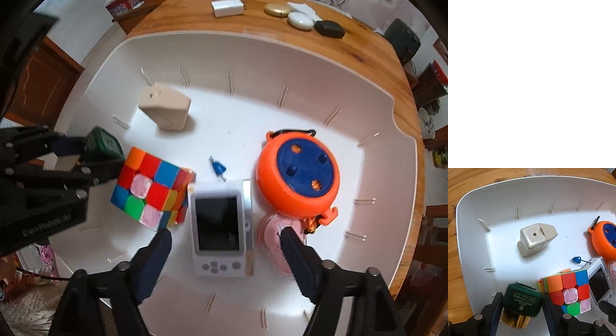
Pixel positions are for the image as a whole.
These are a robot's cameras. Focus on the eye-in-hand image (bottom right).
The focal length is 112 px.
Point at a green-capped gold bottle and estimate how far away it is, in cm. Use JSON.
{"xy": [521, 302], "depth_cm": 9.3}
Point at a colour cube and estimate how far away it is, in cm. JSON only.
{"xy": [568, 291], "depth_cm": 11.6}
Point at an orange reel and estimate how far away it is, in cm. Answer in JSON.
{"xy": [609, 240], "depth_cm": 13.6}
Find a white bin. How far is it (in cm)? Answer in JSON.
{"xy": [470, 247], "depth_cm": 11.0}
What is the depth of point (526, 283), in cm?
17.0
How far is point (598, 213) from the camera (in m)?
0.179
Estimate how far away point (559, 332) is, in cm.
6.4
